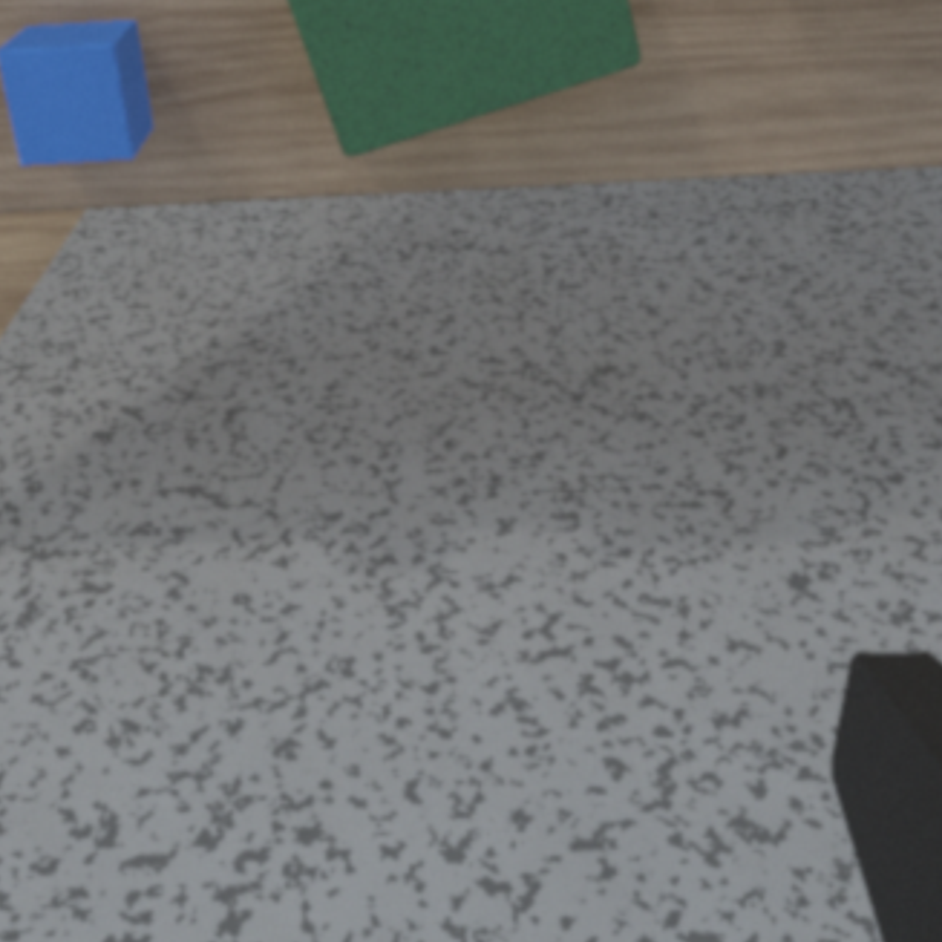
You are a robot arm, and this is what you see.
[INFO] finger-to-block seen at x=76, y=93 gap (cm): 28.7
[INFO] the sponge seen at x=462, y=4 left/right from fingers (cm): 2.2 to the right
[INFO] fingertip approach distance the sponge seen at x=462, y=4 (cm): 27.6
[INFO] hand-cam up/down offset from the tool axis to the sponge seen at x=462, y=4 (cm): 1.9 up
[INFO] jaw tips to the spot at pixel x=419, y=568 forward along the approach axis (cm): 36.4
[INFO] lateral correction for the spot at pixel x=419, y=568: right
